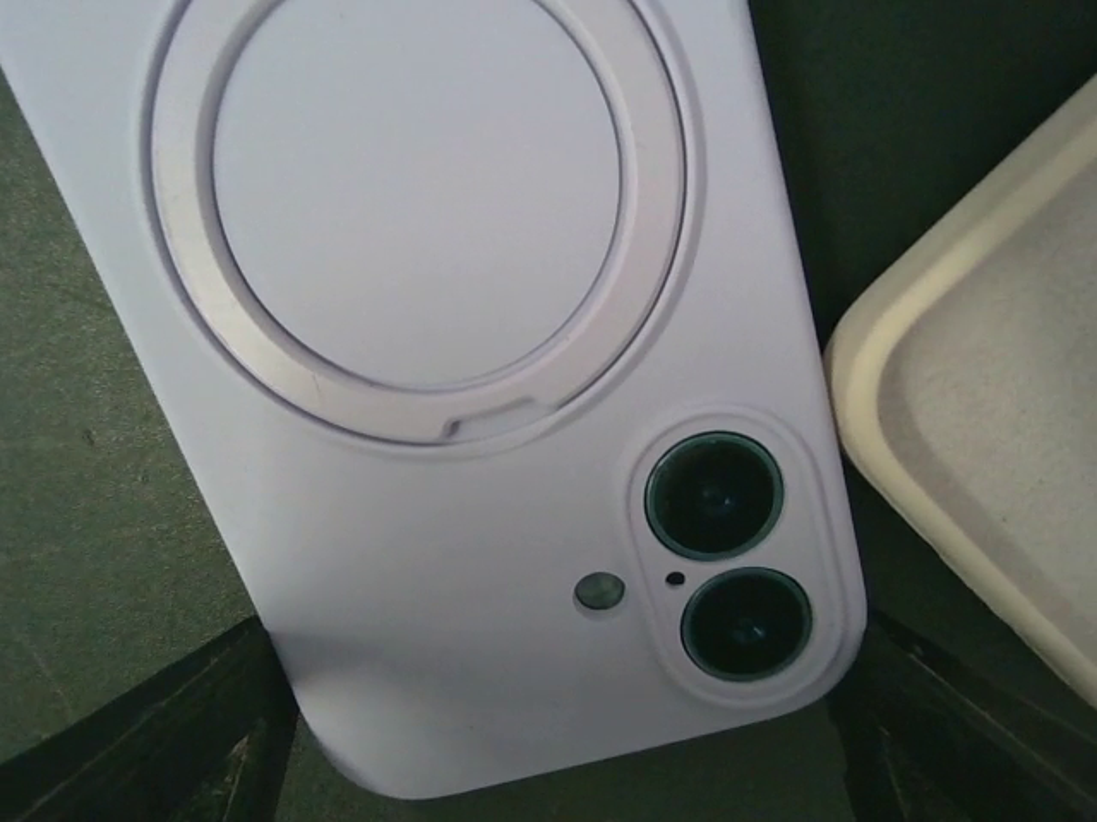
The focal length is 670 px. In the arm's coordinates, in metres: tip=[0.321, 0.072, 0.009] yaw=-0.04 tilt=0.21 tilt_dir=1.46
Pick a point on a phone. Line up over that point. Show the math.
Phone: at (448, 264)
Going straight down, the gripper lands at: (561, 646)
Offset right in the picture ≈ -0.012 m
Offset up in the picture ≈ 0.054 m
Picture right, in the arm's axes = (cos(yaw), sin(yaw)) = (cos(-0.04), sin(-0.04)) = (0.999, -0.040)
Picture up, in the arm's axes = (-sin(yaw), cos(yaw)) = (0.040, 0.999)
Move = offset right × picture right + offset up × picture up = -0.012 × (0.999, -0.040) + 0.054 × (0.040, 0.999) = (-0.010, 0.054) m
Goal = tip + move = (0.321, 0.072) + (-0.010, 0.054) = (0.311, 0.126) m
Length of the move = √((-0.010)² + 0.054²) = 0.055 m
Lined up to begin with (within 0.02 m)? 0.055 ≥ 0.02, so no
